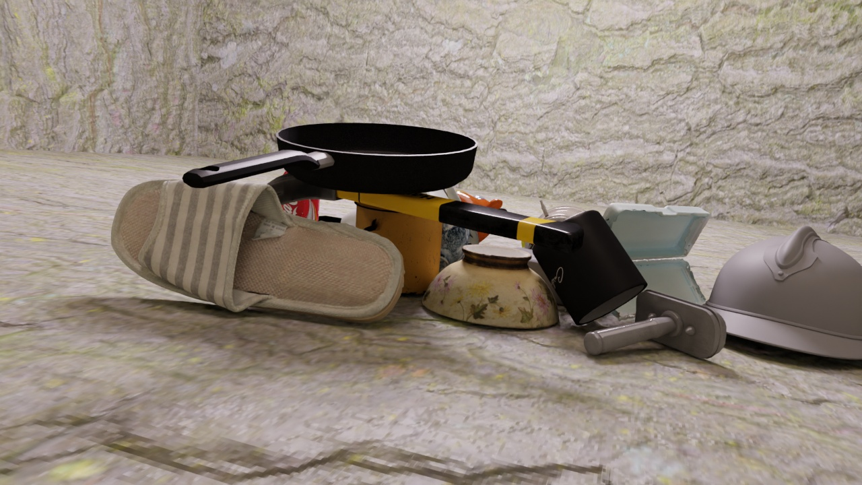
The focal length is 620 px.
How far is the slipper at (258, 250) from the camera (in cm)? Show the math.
Edges: (111, 237), (402, 260)
Physical size parallel to the image plane ≈ 25.9 cm
Size in the image = √((402 − 111)² + (260 − 237)²) = 292 px
Depth = focal length × physical size ÷ size in the image = 620 × 25.9 ÷ 292 = 55.0 cm
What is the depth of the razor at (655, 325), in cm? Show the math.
Edges: (585, 334), (725, 339)
Physical size parallel to the image plane ≈ 12.4 cm
Size in the image = √((725 − 585)² + (339 − 334)²) = 140 px
Depth = focal length × physical size ÷ size in the image = 620 × 12.4 ÷ 140 = 54.9 cm
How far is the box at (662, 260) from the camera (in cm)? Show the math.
Edges: (603, 216), (710, 216)
Physical size parallel to the image plane ≈ 12.2 cm
Size in the image = 710 − 603 = 107 px
Depth = focal length × physical size ÷ size in the image = 620 × 12.2 ÷ 107 = 70.7 cm
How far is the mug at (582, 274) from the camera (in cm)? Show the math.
Edges: (560, 222), (616, 309)
Physical size parallel to the image plane ≈ 10.5 cm
Size in the image = √((616 − 560)² + (309 − 222)²) = 103 px
Depth = focal length × physical size ÷ size in the image = 620 × 10.5 ÷ 103 = 63.2 cm
